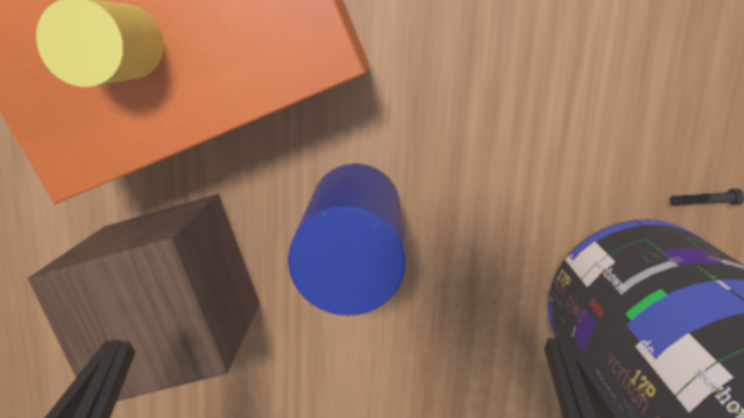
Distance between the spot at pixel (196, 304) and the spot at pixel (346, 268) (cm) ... 4.8 cm
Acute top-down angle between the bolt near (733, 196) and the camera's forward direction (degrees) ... 82°
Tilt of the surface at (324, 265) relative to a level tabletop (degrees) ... 0°
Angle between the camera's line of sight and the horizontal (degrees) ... 71°
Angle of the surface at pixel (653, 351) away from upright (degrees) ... 0°
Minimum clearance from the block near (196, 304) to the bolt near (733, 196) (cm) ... 15.9 cm
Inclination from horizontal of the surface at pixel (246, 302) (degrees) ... 90°
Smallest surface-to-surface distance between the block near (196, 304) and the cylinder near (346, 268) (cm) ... 3.1 cm
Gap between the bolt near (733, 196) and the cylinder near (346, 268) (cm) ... 9.8 cm
